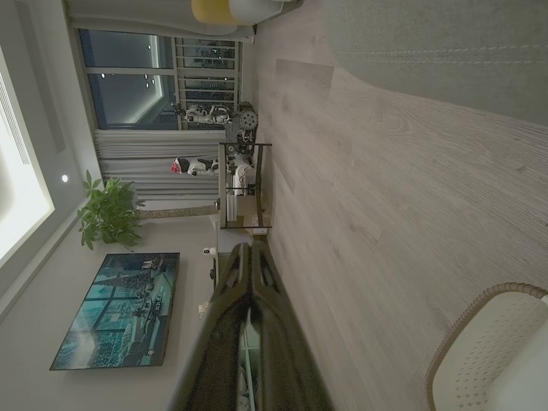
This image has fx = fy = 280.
Question: What's the z-distance of the surface at 508,384 from the camera?
Answer: 1.5 ft

Question: What's the depth to the surface at 432,72?
Answer: 1.0 ft

Question: Would the surface at 359,306 be more than 2 ft from the camera in this shot?
Answer: yes

Question: Give the depth of the surface at 98,322 relative to the camera.
Answer: 6.7 ft

